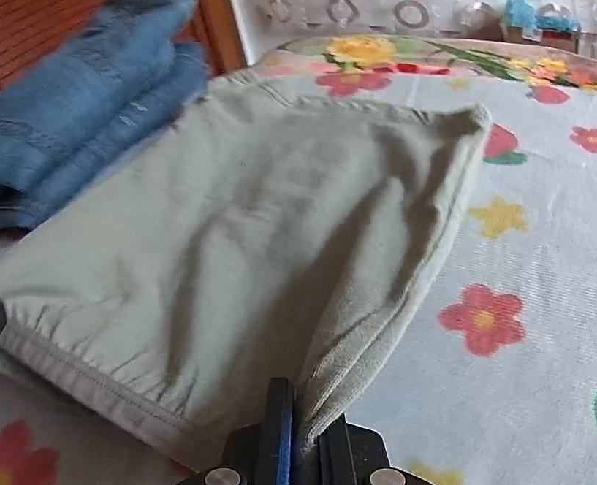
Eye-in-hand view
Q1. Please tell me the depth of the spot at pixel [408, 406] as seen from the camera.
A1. approx. 155mm

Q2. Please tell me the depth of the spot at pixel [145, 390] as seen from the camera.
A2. approx. 156mm

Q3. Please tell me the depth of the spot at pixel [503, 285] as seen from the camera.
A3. approx. 185mm

